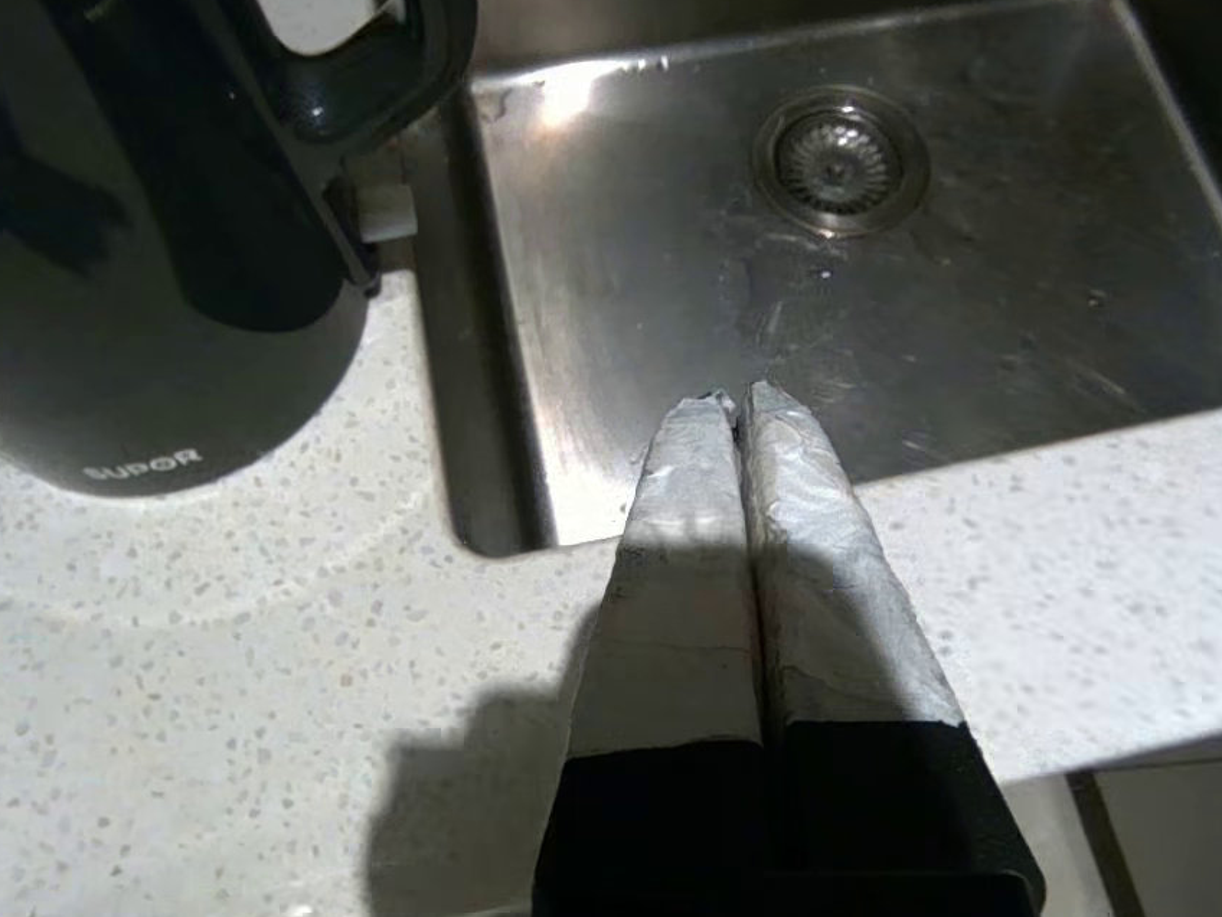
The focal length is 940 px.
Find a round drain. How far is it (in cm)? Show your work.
Location: (837, 154)
Endpoints: (752, 161), (925, 161)
Size in the image = 925 - 752 = 173 px
True size ≈ 11.3 cm
Depth = focal length * true size / size in the image = 940 * 11.3 / 173 = 61.4 cm
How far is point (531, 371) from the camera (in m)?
0.58
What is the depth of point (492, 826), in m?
0.28
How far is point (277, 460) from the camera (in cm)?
31.3
